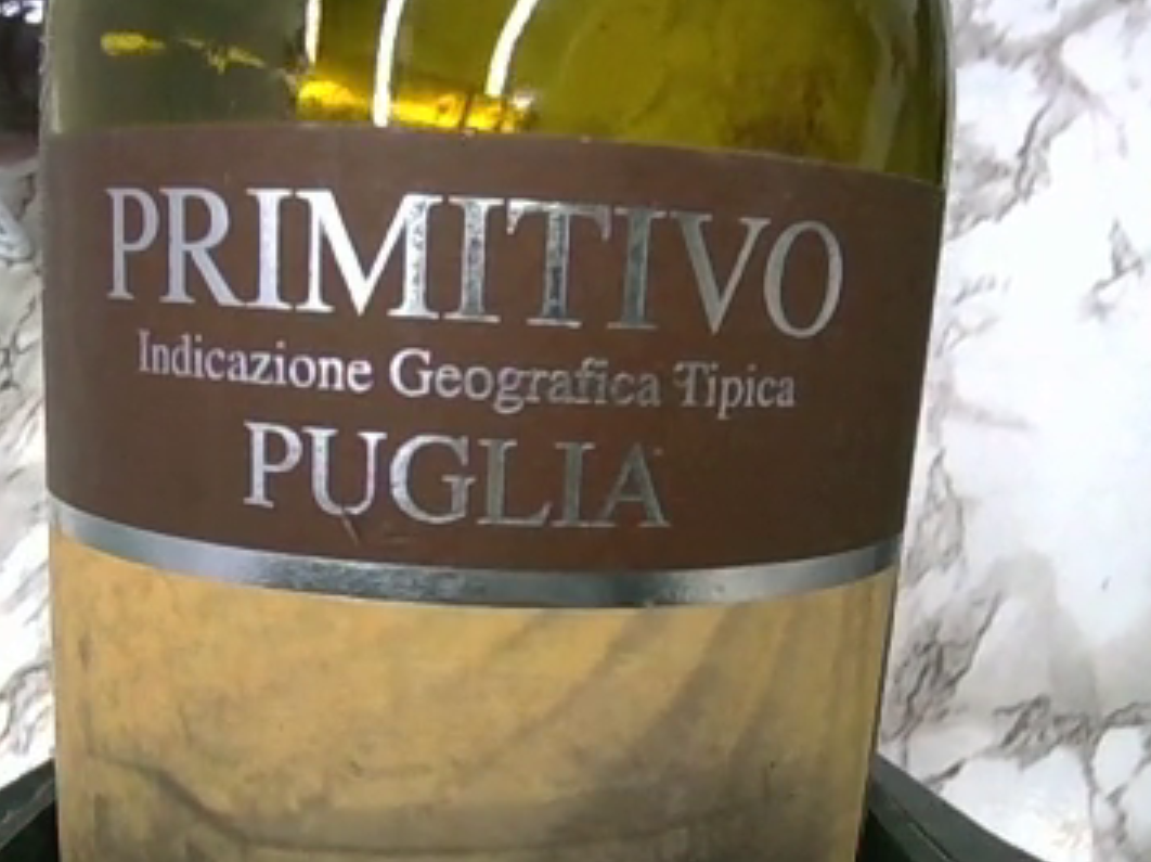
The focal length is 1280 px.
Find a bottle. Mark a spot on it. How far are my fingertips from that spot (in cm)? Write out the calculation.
Where the fingertips would meet: at (469, 766), depth: about 14.9 cm
Bottle: at (492, 261), depth: about 7.5 cm
Forward = object depth - fingertip depth = 7.5 - 14.9 = -7.4 cm
Right of the fingertips: about 0.5 cm
Down from the fingertips: about -3.9 cm
Total distance = sqrt(forward^2 + right^2 + down^2) = sqrt((-7.4)^2 + 0.5^2 + (-3.9)^2) = 8.4 cm
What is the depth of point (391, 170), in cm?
7.4
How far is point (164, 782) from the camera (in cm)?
8.9
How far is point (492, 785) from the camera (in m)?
0.08
